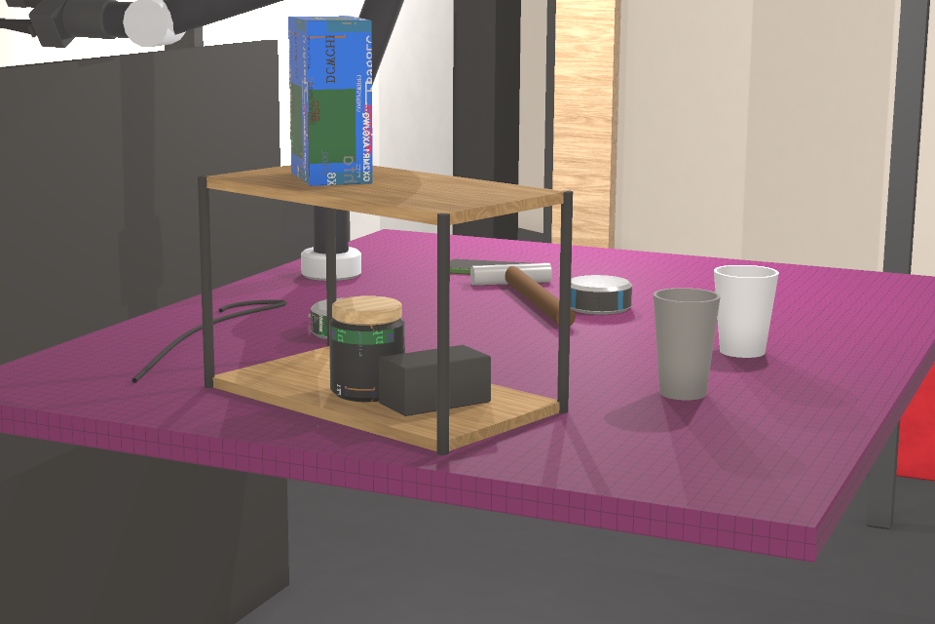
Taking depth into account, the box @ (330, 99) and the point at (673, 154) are 4.19 m apart.
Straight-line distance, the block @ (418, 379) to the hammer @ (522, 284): 0.58 m.
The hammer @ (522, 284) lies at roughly 2.10 m from the camera.
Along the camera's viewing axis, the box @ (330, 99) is 1.56 m out.
